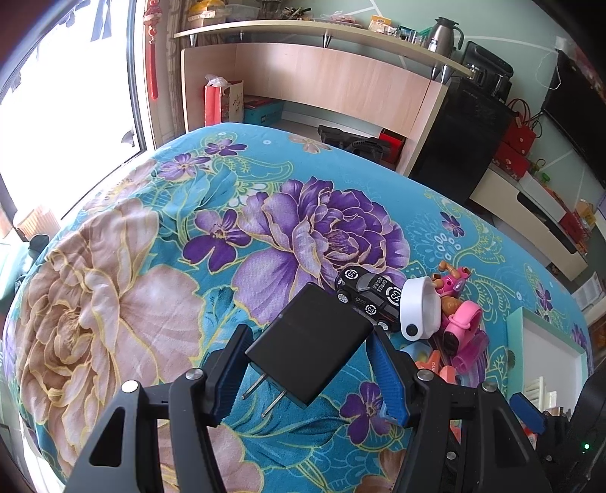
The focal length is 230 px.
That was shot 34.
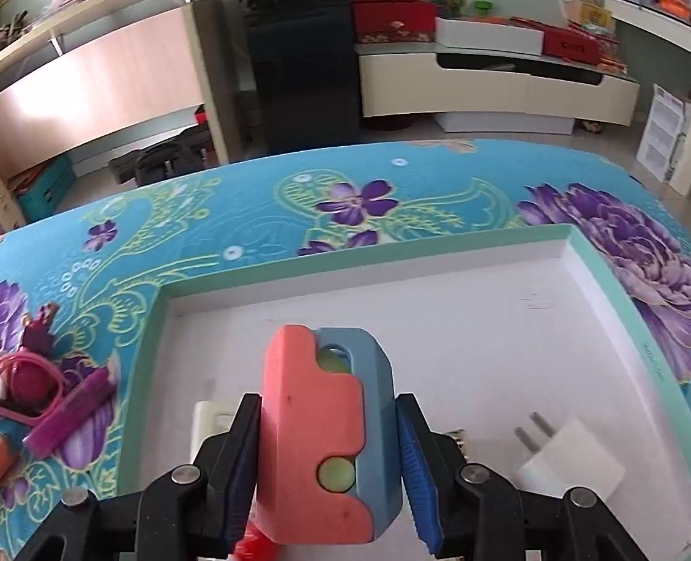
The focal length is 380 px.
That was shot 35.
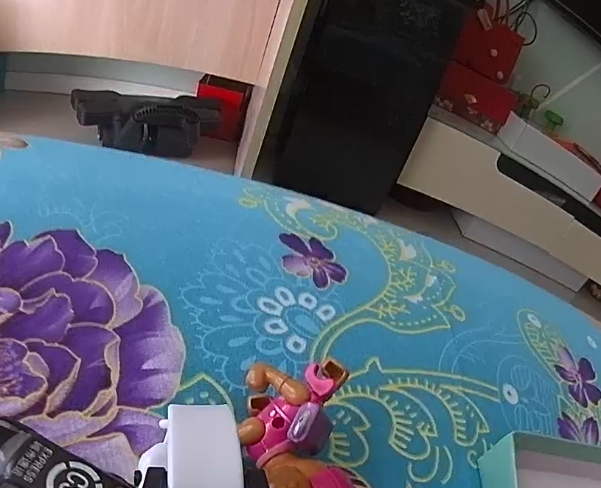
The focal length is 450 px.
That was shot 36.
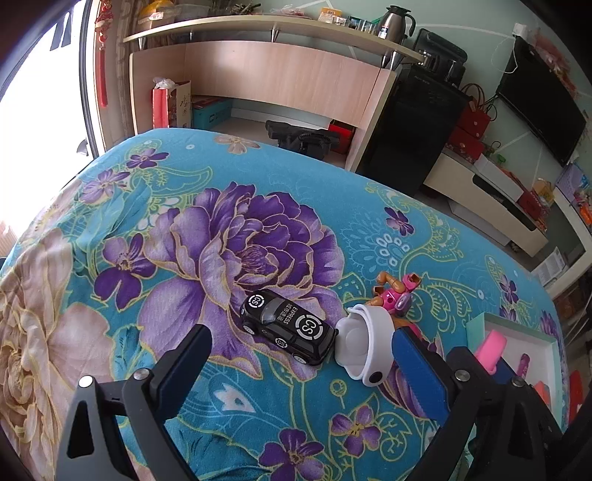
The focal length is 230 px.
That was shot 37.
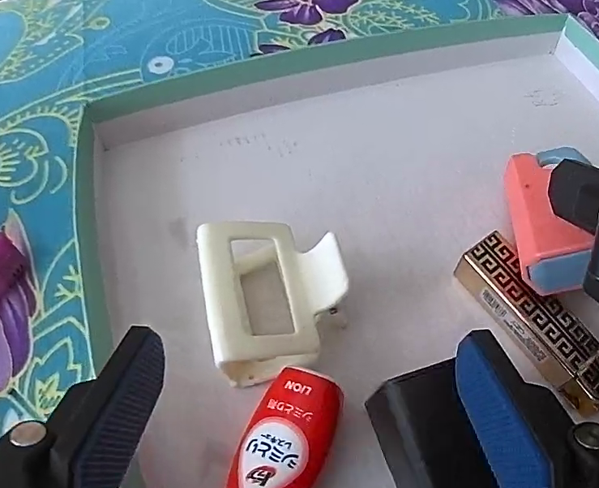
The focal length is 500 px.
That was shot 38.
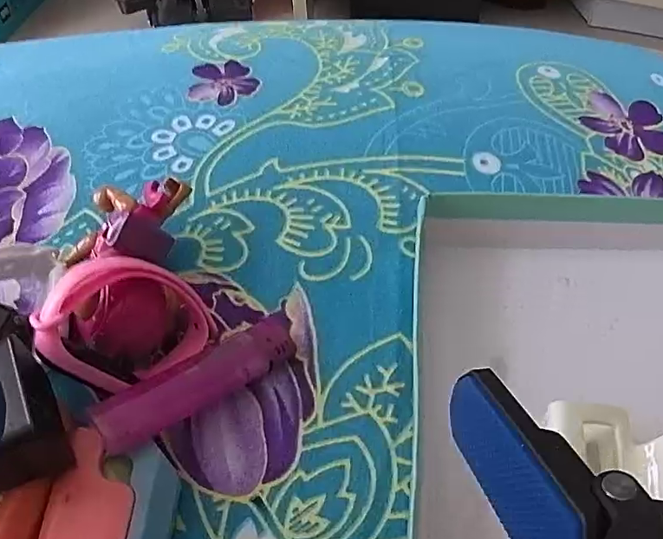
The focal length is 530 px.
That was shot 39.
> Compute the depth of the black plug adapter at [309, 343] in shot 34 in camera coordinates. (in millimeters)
100 mm from the camera.
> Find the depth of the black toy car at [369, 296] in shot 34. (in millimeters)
Its depth is about 185 mm.
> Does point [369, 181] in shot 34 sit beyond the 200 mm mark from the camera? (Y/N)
Y
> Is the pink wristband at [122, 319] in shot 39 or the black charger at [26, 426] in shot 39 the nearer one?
The black charger is nearer the lens.
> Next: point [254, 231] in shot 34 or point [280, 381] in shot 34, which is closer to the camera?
That would be point [280, 381] in shot 34.
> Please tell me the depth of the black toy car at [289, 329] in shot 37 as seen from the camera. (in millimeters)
It's 145 mm away.
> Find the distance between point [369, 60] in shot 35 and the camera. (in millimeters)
About 1062 mm from the camera.
